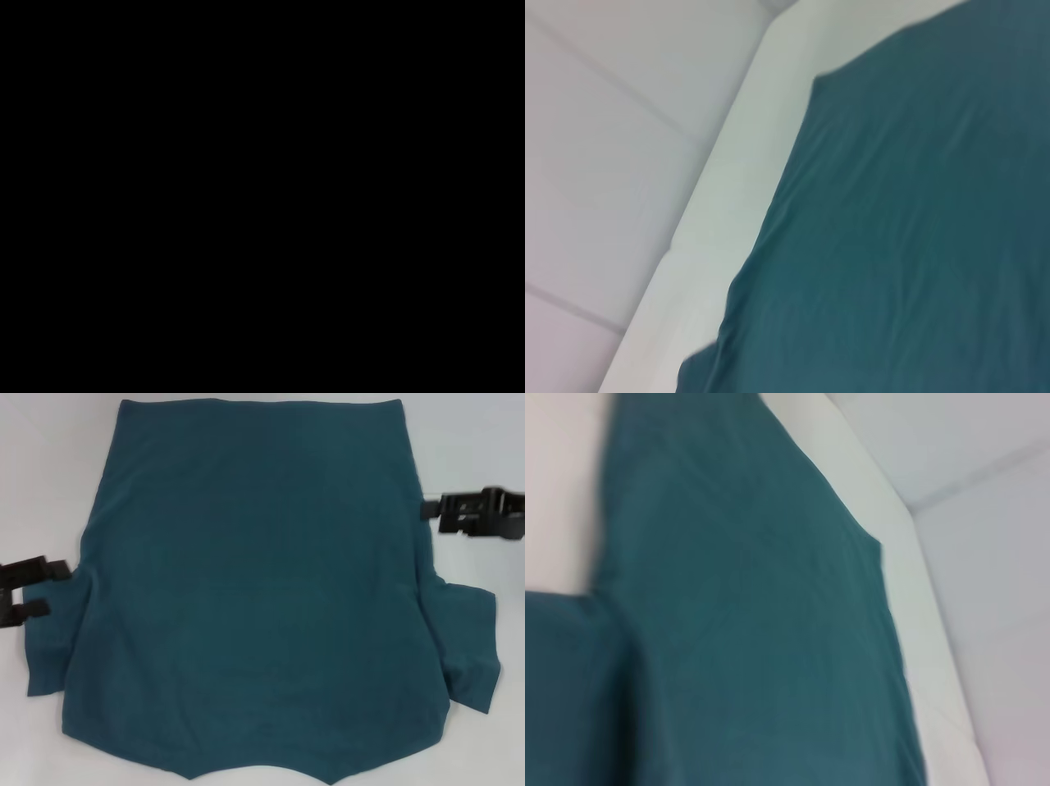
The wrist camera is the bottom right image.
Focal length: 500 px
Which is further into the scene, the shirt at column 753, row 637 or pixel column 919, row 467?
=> Pixel column 919, row 467, it's more distant.
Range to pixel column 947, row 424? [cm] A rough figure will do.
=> 101 cm, roughly.
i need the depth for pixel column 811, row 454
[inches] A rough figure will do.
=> It's about 28 in away.
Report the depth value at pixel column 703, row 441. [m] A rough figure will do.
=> Somewhere near 0.46 m.
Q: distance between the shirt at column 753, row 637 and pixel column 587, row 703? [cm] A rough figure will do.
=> The distance is about 17 cm.
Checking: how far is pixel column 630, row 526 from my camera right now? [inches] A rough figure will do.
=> 13 in or so.
